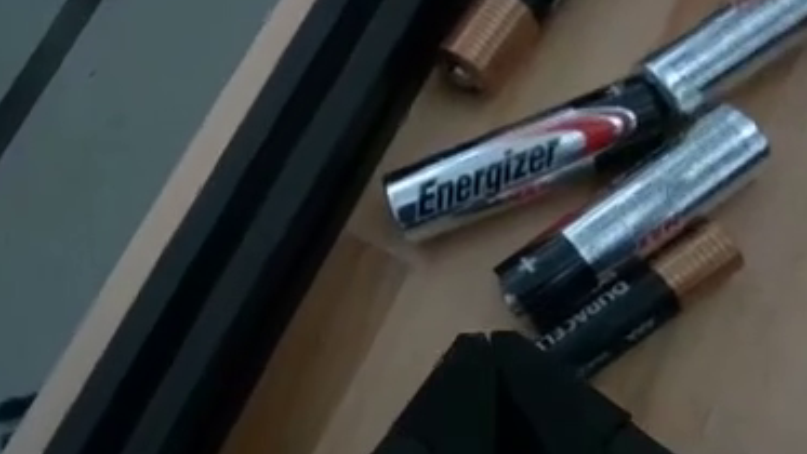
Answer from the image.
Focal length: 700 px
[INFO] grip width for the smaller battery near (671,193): 1.2 cm
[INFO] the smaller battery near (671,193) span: 5.0 cm
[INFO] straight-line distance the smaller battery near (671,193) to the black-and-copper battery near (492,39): 4.3 cm
